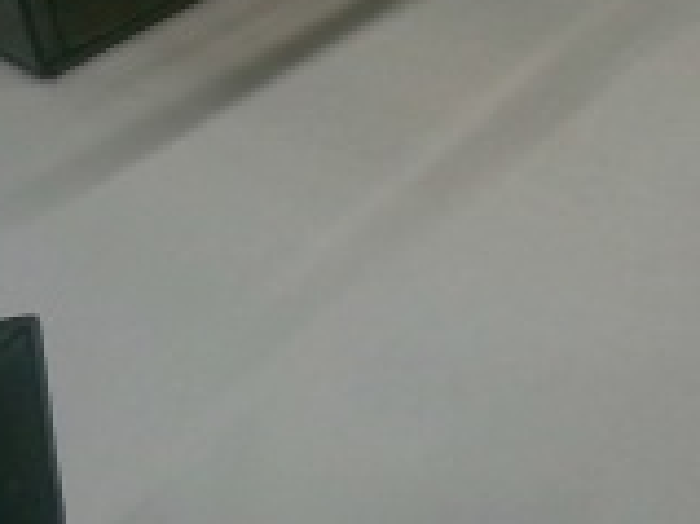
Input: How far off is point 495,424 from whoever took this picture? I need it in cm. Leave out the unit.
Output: 17.2
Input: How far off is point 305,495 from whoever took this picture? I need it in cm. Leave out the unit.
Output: 16.2
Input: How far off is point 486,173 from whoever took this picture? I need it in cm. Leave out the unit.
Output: 22.7
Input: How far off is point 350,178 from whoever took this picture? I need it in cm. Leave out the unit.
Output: 22.7
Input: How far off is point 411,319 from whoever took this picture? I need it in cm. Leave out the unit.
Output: 19.2
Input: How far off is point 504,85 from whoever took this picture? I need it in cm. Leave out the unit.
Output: 25.4
